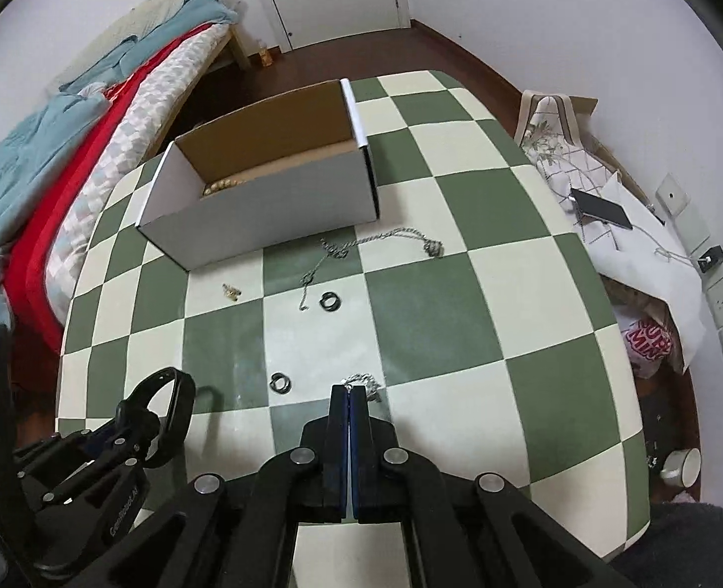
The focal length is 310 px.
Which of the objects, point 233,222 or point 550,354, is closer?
point 550,354

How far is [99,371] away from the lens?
22.1 cm

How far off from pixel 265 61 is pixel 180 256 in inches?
83.16

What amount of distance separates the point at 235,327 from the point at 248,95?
1.706m

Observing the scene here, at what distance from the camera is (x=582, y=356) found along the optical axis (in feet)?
0.544

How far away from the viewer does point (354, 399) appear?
0.352 ft

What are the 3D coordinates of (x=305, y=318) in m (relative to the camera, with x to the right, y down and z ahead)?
(-0.038, 0.017, 0.209)

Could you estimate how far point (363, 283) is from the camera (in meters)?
0.214

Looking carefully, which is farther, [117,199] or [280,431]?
[117,199]

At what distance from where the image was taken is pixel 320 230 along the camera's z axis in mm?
237

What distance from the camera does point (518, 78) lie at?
880 mm

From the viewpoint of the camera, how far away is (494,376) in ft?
0.566

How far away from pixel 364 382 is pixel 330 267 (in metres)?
0.088

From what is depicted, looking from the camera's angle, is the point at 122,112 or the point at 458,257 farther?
the point at 122,112

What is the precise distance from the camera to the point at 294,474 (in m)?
0.067

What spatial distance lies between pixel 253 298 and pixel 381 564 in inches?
8.16

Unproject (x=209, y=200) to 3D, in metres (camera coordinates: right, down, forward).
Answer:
(-0.102, -0.065, 0.184)
